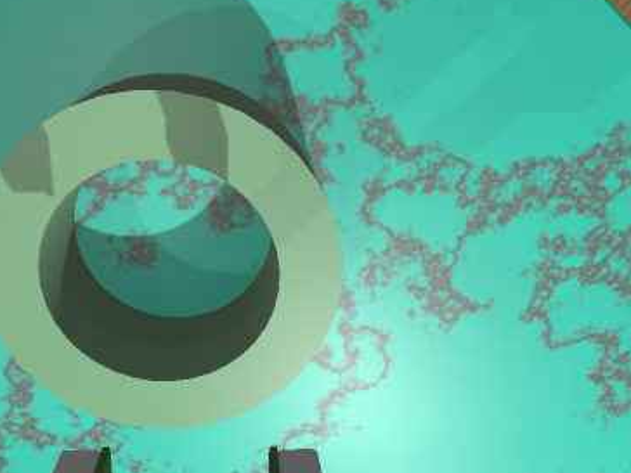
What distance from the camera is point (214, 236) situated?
24.1cm

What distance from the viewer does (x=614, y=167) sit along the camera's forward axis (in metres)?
0.252

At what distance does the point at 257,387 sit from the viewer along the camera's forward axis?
0.211 meters

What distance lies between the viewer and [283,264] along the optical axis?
7.75 inches

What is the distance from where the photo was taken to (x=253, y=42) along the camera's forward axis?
8.65 inches

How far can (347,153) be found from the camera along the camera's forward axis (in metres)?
0.237

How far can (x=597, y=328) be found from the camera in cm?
27.6

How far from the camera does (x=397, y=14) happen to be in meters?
0.223
